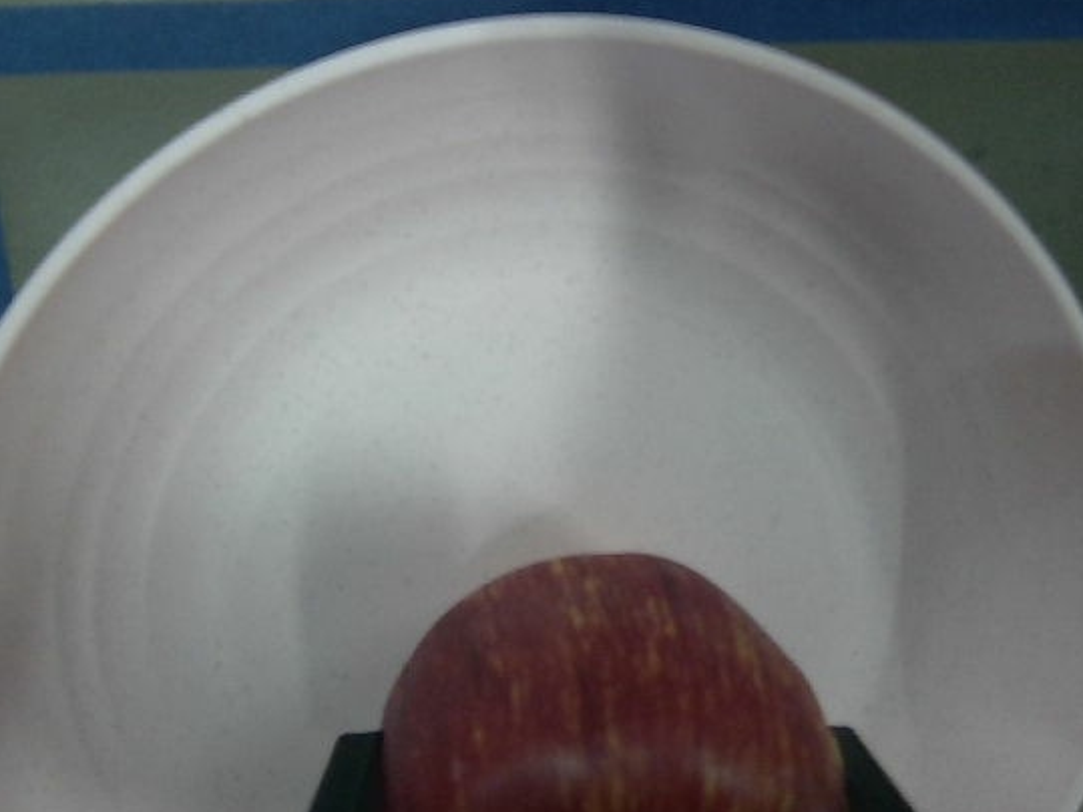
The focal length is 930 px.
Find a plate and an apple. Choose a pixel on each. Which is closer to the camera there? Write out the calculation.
Plate: at (487, 296), depth ≈ 15.7 cm
Apple: at (607, 748), depth ≈ 11.1 cm
Depths: 11.1 < 15.7
Answer: apple
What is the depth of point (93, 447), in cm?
14.9
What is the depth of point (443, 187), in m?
0.15
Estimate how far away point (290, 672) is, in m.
0.17
